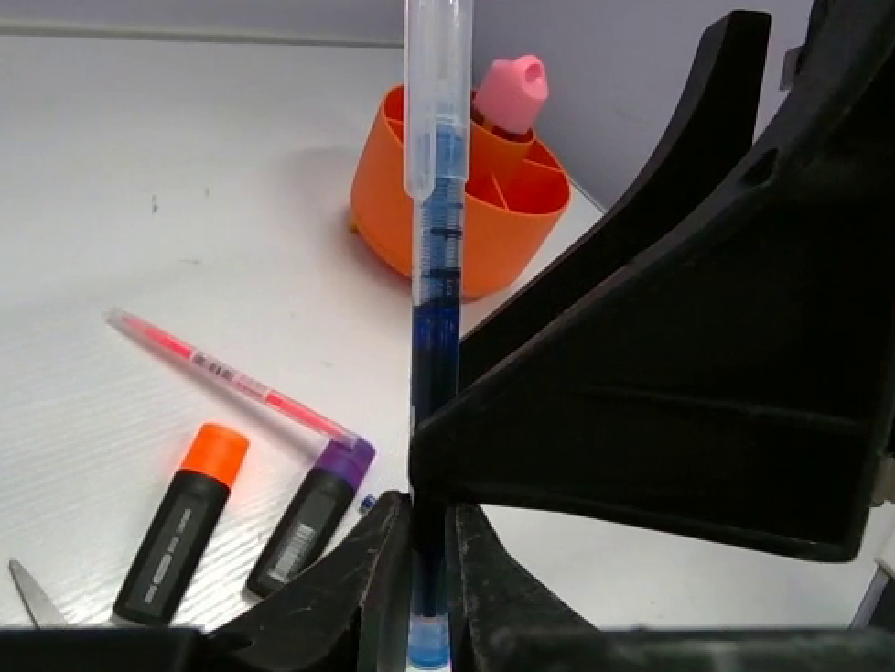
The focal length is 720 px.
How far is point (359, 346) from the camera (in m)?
0.465
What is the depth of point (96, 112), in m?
0.496
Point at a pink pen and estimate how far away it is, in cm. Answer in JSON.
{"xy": [132, 326], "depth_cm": 39.0}
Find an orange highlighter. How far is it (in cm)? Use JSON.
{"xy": [172, 546], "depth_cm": 31.2}
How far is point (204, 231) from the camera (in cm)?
46.8
